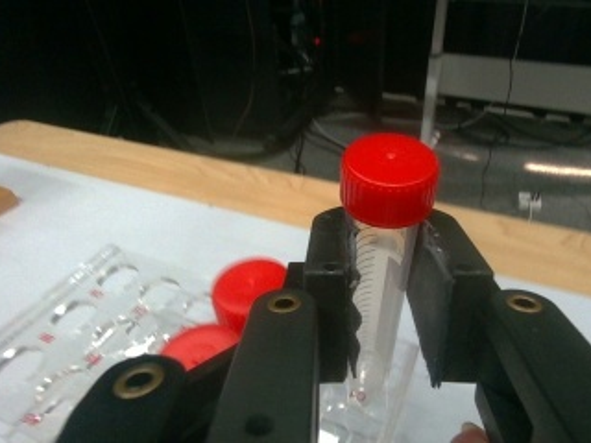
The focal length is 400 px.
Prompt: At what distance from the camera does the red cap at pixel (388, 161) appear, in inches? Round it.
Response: It's roughly 3 in from the lens.

